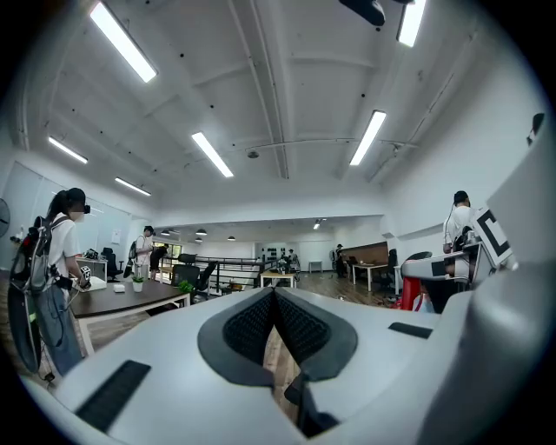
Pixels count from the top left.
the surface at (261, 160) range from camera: 3.27 metres
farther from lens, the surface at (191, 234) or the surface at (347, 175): the surface at (191, 234)
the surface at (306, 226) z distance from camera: 5.98 metres
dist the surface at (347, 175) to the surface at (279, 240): 3.80 metres
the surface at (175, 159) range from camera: 2.99 metres
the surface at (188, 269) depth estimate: 1.67 metres
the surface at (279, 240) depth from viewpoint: 5.82 metres
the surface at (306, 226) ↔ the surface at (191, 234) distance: 5.29 metres
